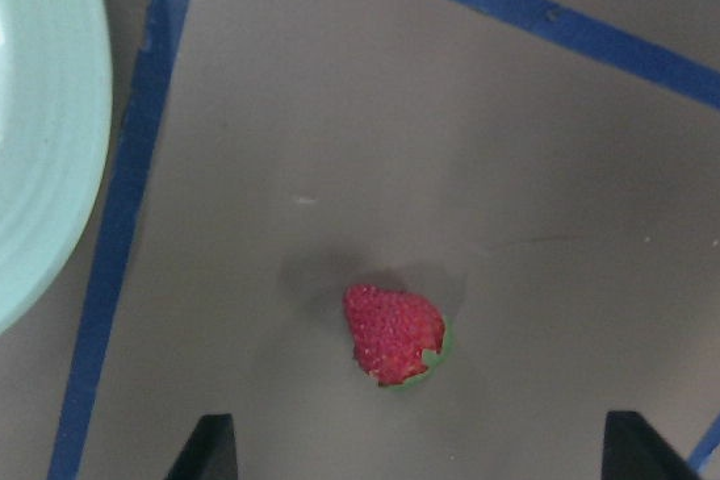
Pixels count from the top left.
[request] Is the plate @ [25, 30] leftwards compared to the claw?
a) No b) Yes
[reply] b
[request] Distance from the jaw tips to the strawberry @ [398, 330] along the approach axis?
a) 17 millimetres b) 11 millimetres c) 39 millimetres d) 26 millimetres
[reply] c
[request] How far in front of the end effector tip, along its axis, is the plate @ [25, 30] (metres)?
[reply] 0.012 metres
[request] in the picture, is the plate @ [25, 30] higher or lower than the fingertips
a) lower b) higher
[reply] b
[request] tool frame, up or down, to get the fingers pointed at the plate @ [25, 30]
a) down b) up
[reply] b
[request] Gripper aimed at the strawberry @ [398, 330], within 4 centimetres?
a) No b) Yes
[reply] b
